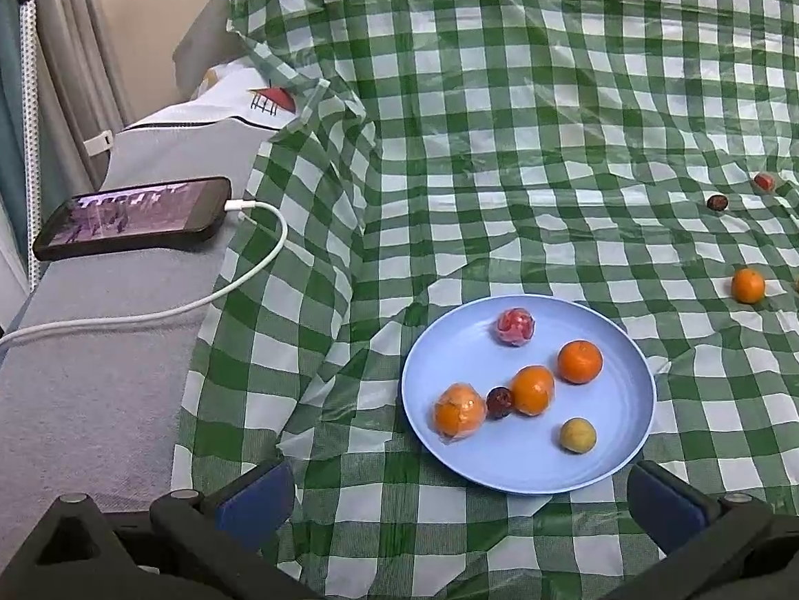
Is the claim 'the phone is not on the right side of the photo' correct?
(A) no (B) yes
B

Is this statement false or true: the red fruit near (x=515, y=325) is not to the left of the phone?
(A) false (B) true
B

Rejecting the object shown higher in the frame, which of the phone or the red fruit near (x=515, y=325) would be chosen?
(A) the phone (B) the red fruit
B

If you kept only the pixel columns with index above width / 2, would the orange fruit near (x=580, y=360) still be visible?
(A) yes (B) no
A

